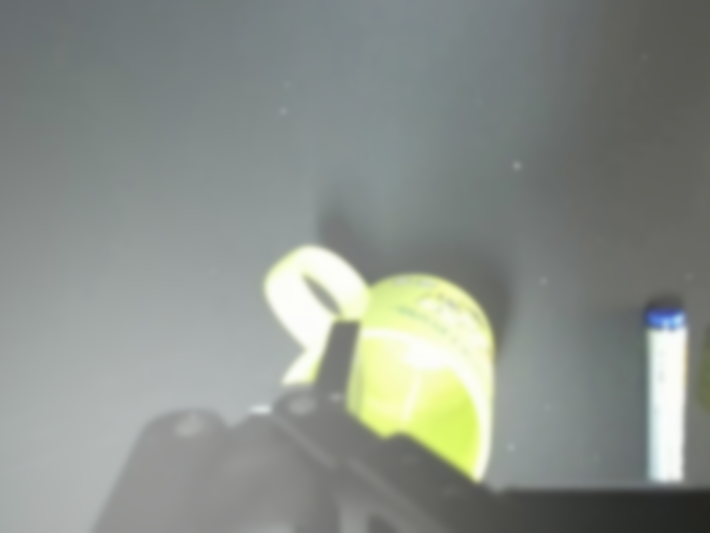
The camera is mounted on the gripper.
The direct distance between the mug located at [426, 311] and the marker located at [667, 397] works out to 13.2 centimetres.
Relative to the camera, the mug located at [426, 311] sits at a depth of 26.5 centimetres.
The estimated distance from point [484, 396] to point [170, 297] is 19.7 centimetres.
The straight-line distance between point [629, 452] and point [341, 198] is 20.2 centimetres.
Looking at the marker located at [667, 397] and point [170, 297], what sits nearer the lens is the marker located at [667, 397].
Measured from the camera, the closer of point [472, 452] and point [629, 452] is point [472, 452].
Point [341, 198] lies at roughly 32.7 centimetres from the camera.
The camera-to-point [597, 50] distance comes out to 28.3 centimetres.
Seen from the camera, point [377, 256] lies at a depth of 33.0 centimetres.
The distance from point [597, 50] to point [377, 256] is 14.5 centimetres.
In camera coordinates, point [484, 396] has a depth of 24.0 centimetres.
